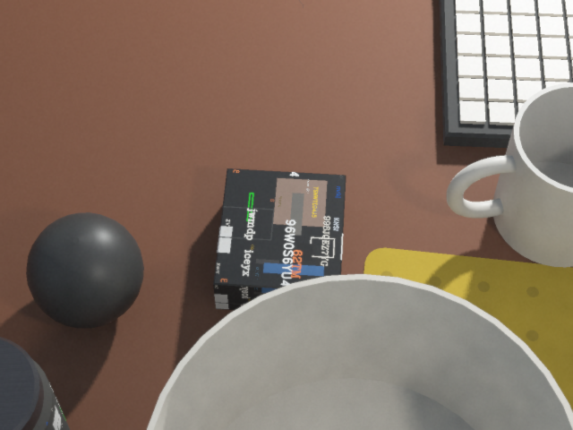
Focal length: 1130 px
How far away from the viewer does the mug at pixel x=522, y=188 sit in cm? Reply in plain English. About 64.6cm.
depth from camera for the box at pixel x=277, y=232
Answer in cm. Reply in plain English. Roughly 66.4cm from the viewpoint.
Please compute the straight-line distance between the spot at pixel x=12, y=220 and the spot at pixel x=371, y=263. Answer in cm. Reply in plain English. Just about 22.6cm.
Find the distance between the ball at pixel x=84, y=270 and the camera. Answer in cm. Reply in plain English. Depth: 61.5cm.
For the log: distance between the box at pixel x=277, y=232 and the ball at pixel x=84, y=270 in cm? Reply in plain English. Somewhere around 11.7cm.
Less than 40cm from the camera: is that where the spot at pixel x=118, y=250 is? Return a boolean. False
